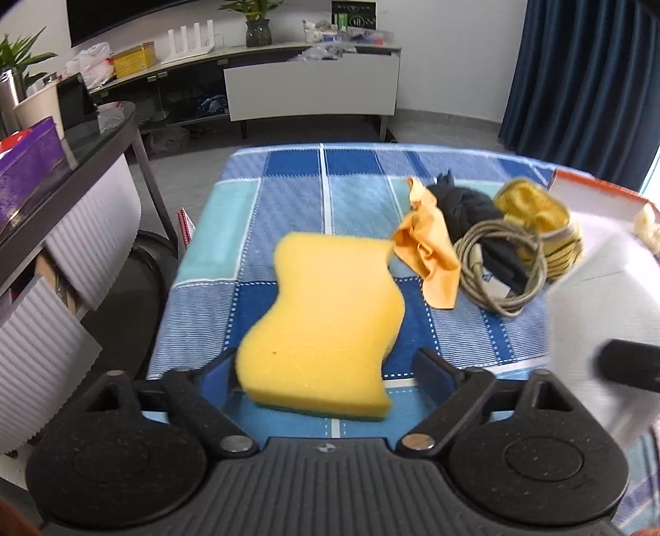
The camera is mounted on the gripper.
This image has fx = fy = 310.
Pixel <441, 141> is how far from the camera? Reply in plain English.
Roughly 51.9 in.
Figure out whether pixel <421, 104> or pixel <272, 421> is nearer the camera. Reply in plain English.
That's pixel <272, 421>.
How far does the camera sit from pixel <140, 337>? Reply in plain English.
I'd say 23.3 in.
